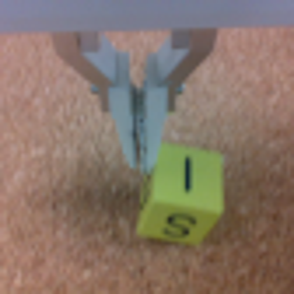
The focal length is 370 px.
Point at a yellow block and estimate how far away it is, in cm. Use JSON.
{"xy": [183, 201], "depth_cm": 16.7}
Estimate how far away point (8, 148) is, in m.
0.24
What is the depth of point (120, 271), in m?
0.19
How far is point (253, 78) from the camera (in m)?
0.27
